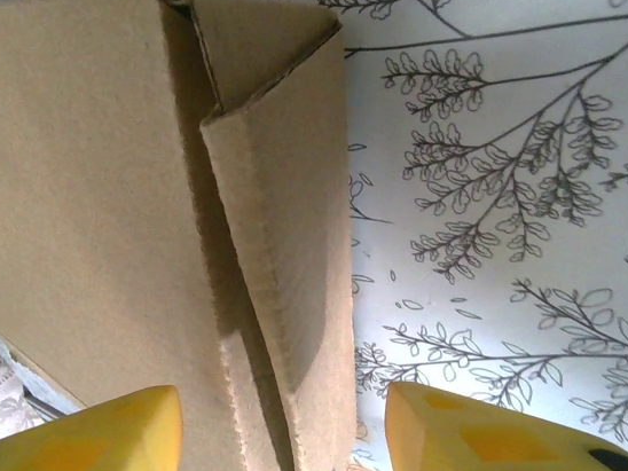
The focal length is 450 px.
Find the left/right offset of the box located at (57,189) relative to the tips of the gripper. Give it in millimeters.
49 millimeters to the left.
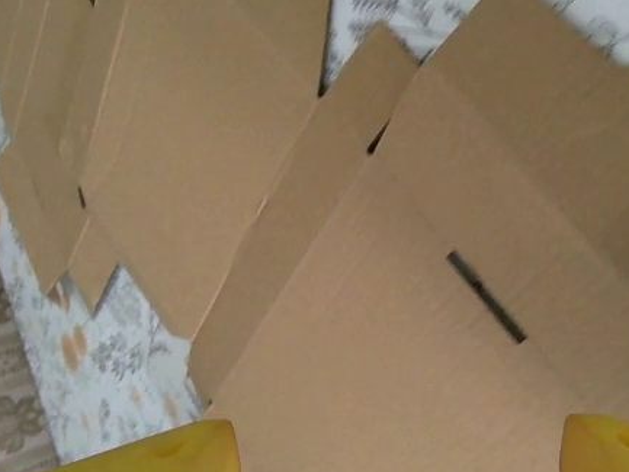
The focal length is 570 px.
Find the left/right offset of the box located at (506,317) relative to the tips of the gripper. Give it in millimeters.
40 millimeters to the right.
